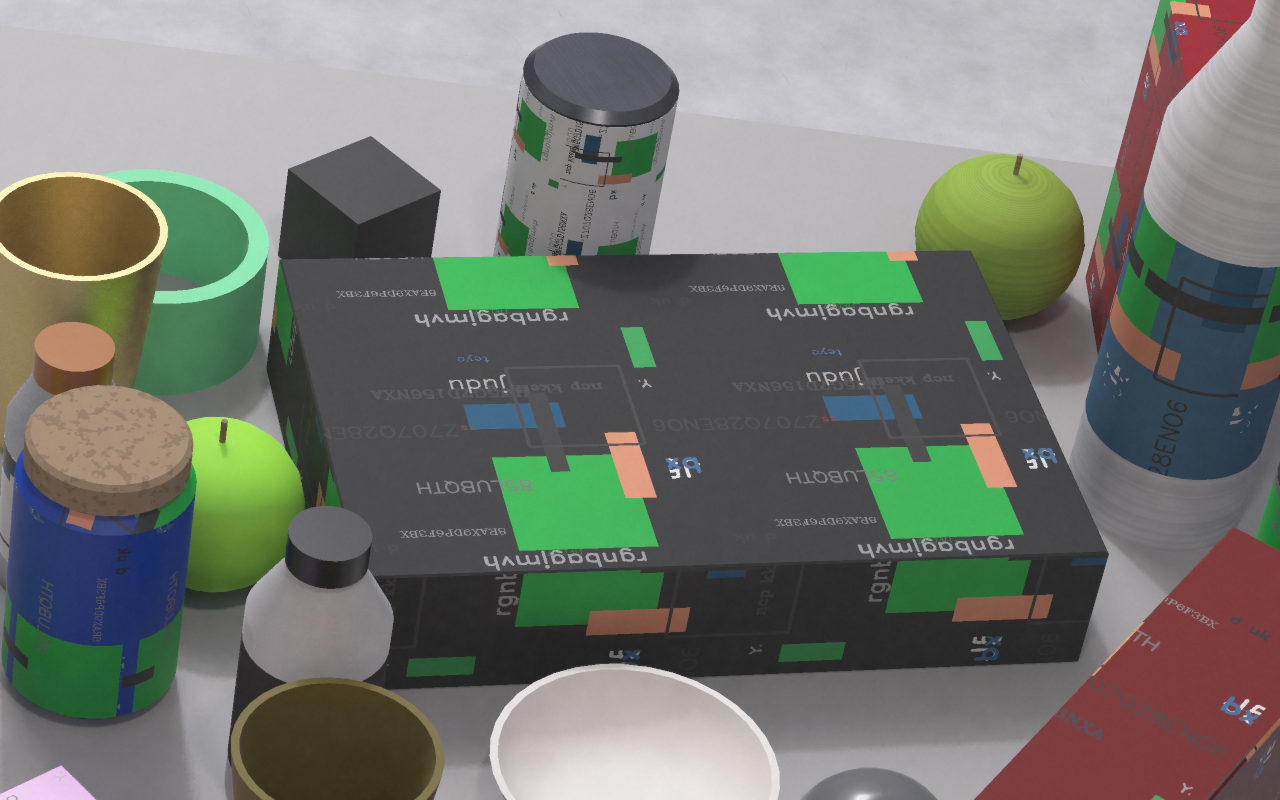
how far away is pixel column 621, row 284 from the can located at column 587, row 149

0.06 meters

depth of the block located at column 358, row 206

1.77 meters

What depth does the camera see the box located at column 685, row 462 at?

1.65 meters

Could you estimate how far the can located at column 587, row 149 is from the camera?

1.72 meters

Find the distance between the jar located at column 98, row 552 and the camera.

1.51 meters

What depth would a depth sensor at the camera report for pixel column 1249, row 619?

1.28 meters

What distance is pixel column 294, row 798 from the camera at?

1.50 meters

